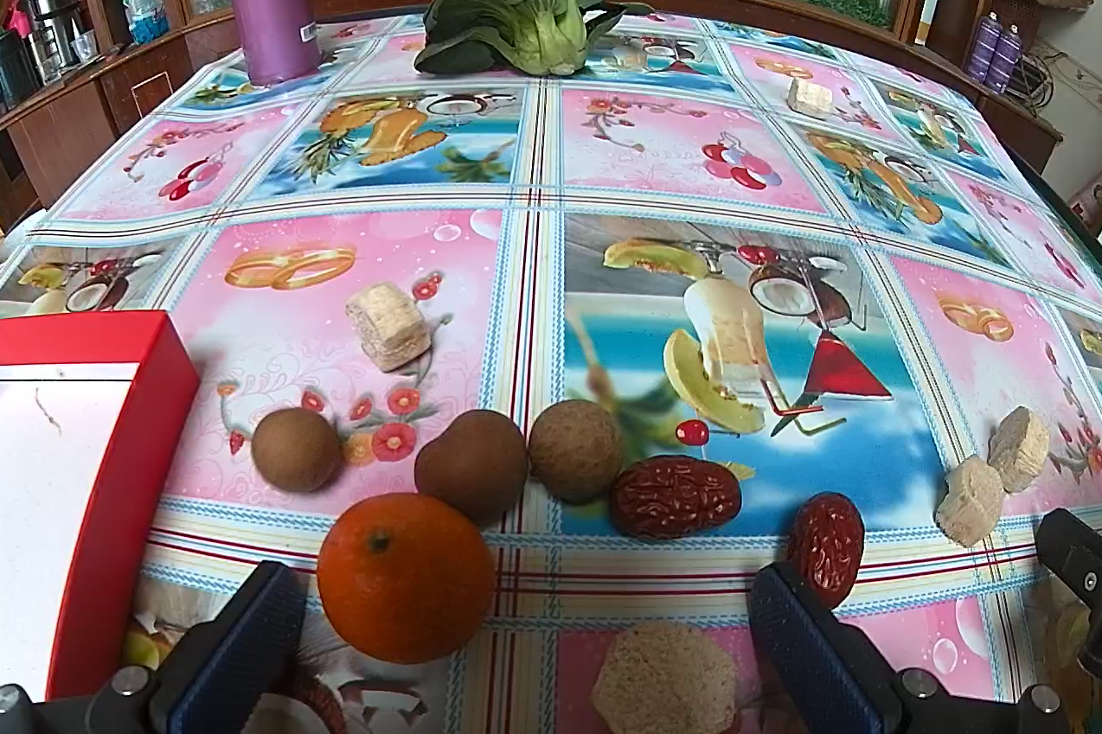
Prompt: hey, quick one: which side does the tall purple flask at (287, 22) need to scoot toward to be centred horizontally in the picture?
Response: right

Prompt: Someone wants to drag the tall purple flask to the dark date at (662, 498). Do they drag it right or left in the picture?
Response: right

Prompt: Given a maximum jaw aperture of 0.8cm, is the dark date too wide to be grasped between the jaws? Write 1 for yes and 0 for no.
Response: 1

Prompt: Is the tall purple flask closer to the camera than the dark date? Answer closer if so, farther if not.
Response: farther

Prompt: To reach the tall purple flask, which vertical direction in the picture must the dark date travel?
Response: up

